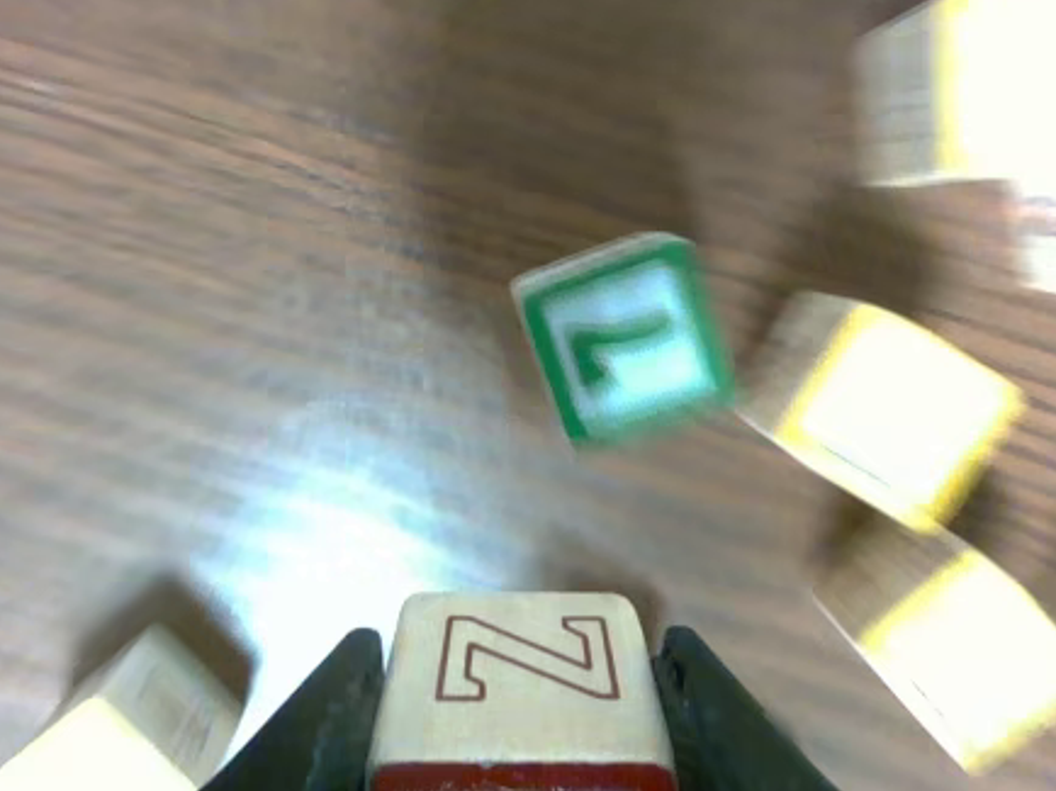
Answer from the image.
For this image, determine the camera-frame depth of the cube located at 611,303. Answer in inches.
Close to 5.2 inches.
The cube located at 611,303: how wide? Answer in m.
About 0.029 metres across.
